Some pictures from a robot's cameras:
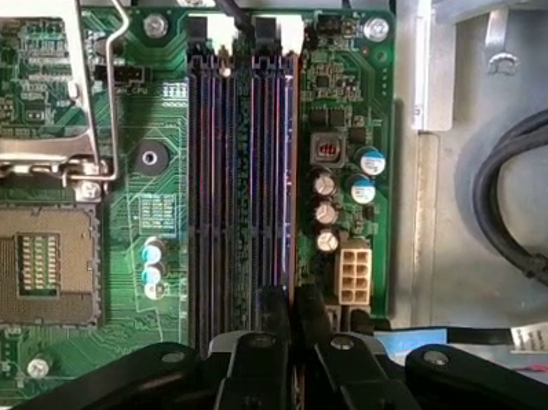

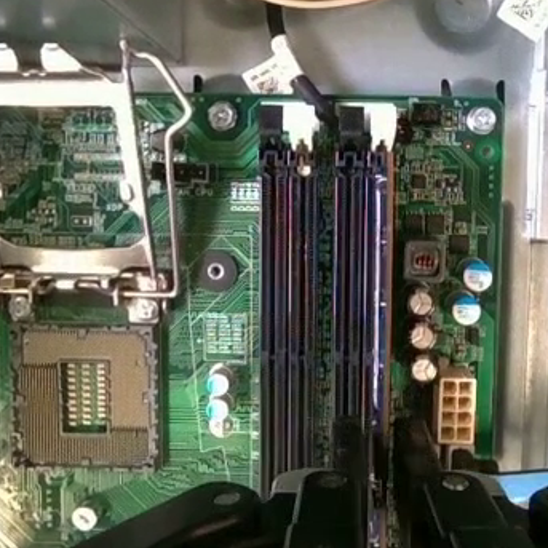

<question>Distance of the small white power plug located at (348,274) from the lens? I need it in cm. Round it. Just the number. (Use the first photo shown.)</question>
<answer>17</answer>
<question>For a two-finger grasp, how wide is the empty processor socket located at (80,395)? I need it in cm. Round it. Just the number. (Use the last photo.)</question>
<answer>4</answer>
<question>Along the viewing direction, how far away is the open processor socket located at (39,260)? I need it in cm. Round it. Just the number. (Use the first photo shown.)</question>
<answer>18</answer>
